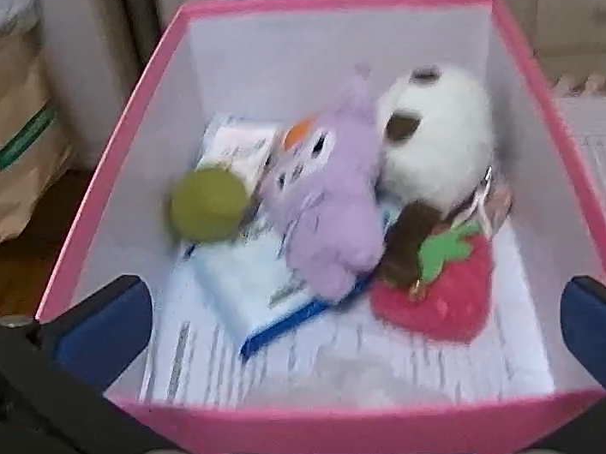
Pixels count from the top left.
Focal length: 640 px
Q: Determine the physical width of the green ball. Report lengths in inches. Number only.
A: 1.7
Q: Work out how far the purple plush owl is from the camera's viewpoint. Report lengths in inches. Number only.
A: 12.1
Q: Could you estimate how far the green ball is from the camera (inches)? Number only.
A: 13.0
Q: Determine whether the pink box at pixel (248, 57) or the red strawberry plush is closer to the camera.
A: red strawberry plush
